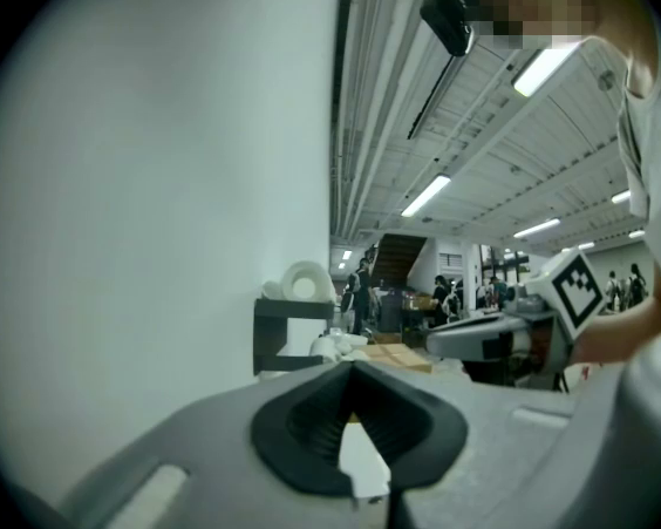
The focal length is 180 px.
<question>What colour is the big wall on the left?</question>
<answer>White, with a slight grey-green tint.</answer>
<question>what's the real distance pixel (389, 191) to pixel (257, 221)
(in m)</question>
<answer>They're about 2.91 m apart.</answer>
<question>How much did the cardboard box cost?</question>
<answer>The photo doesn't show what the box cost, so I can't tell.</answer>
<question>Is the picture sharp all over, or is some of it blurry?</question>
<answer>Somewhat soft and blurry, especially in the background.</answer>
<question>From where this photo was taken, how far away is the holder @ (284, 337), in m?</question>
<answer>Its depth is about 0.32 m.</answer>
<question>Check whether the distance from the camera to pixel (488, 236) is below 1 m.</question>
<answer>No.</answer>
